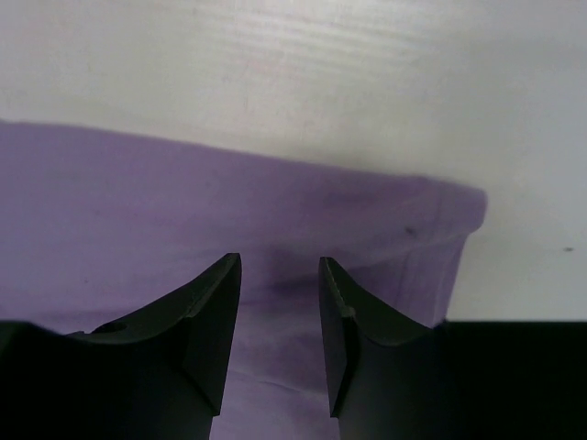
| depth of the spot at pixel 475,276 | 7.4 in |
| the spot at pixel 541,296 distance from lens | 7.3 in |
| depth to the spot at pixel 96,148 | 7.5 in |
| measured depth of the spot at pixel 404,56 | 6.4 in |
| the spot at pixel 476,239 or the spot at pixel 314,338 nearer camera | The spot at pixel 476,239 |
